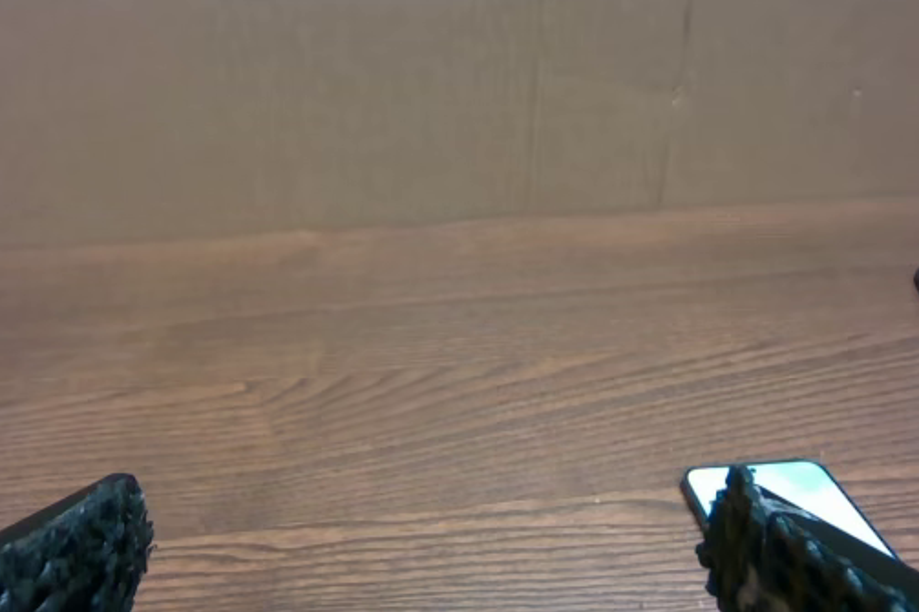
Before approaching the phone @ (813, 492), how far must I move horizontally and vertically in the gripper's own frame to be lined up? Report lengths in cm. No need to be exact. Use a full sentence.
Aligning the claw with the phone @ (813, 492) in the end effector's frame takes 19cm right and 14cm down.
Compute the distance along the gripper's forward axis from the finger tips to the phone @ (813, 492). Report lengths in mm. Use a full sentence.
The gripper's remaining advance to be level with the phone @ (813, 492) is 149mm.
